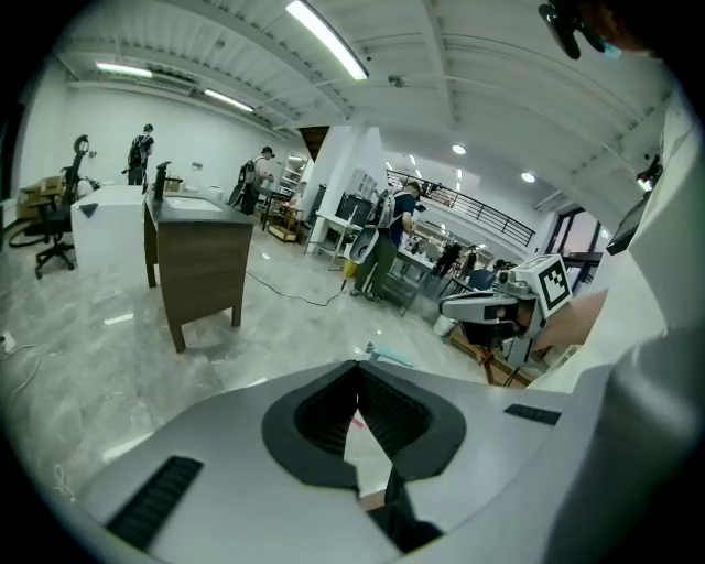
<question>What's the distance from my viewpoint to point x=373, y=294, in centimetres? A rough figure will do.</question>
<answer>230</answer>
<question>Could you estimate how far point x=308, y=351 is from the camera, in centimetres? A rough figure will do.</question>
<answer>110</answer>
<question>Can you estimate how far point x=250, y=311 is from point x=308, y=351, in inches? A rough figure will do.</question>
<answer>23</answer>
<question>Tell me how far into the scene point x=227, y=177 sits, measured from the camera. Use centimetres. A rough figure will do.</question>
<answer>349</answer>
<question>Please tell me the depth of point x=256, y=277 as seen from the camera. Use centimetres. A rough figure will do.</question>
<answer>164</answer>
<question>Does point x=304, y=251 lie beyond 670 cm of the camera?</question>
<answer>no</answer>
